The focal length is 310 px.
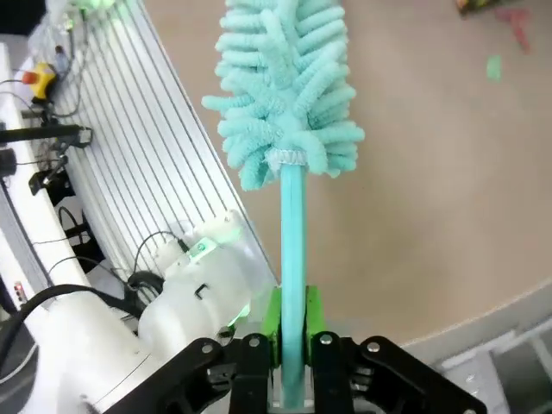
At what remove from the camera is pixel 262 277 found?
573 mm

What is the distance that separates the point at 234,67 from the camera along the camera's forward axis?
13.0 centimetres

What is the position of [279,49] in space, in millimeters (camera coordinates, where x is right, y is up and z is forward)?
(4, 68, 116)

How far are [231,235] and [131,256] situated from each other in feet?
0.990

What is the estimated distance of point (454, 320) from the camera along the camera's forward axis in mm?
383

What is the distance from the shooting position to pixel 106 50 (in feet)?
1.930

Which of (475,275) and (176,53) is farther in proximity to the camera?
(176,53)

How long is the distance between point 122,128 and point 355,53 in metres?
0.534

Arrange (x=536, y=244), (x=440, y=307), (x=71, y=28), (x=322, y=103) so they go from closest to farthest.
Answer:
(x=322, y=103) → (x=536, y=244) → (x=440, y=307) → (x=71, y=28)

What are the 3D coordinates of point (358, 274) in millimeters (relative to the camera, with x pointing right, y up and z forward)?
(125, -82, 424)

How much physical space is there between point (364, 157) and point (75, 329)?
40.4 centimetres

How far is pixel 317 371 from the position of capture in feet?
0.287

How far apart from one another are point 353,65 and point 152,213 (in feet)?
1.820

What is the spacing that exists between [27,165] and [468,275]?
3.049 ft

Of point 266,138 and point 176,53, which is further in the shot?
point 176,53

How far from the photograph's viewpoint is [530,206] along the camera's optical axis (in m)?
0.300

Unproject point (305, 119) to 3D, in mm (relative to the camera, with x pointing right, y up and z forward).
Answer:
(15, 39, 122)

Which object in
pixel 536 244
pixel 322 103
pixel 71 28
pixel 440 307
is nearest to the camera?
pixel 322 103

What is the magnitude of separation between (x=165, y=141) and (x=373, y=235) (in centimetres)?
46.6

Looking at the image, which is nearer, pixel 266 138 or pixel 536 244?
pixel 266 138

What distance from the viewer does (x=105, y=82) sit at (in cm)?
61.9

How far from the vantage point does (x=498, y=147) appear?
0.304 metres

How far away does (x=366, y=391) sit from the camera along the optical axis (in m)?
0.097
